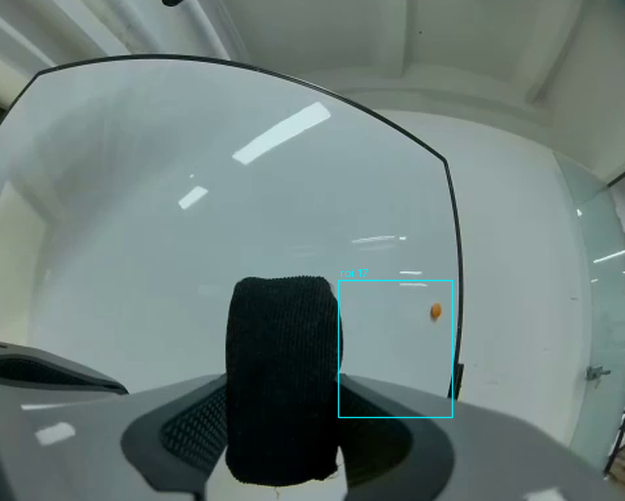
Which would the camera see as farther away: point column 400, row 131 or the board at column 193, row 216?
point column 400, row 131

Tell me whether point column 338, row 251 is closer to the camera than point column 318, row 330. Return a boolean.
false

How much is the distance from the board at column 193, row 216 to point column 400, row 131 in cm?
56.2 centimeters

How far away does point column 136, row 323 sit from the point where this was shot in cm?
17.7 centimeters

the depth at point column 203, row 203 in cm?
25.0 centimeters

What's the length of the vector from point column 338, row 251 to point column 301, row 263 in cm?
6.9 centimeters

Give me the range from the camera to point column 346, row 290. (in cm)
31.4 centimeters

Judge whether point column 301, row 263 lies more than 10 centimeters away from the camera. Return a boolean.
true

